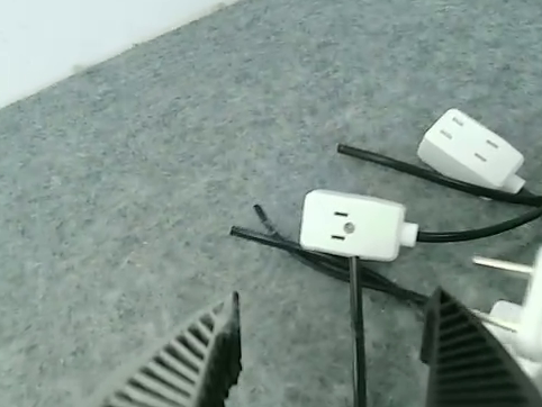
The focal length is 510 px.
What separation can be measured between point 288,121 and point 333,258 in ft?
0.357

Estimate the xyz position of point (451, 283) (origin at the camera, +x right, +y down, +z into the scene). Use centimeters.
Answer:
(8.8, 3.9, 24.4)

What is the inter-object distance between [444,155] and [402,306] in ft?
0.280

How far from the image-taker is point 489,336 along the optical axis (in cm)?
9.5

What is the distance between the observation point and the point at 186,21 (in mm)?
415

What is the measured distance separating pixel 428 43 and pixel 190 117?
0.565 feet

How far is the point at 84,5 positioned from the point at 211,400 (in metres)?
0.355

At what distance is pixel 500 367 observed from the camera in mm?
85

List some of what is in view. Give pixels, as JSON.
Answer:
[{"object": "black cord", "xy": [358, 342]}]

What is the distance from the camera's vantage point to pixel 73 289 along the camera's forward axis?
279 mm

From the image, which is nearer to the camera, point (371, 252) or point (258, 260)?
point (371, 252)

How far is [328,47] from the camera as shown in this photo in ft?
1.203

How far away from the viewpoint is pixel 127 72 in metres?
0.385

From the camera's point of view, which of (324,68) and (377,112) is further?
(324,68)

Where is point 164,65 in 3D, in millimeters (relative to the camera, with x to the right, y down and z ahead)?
(-78, -102, 384)

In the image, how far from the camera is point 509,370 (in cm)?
8.4

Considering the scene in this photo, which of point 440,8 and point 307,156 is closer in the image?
point 307,156

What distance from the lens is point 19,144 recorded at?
357 millimetres
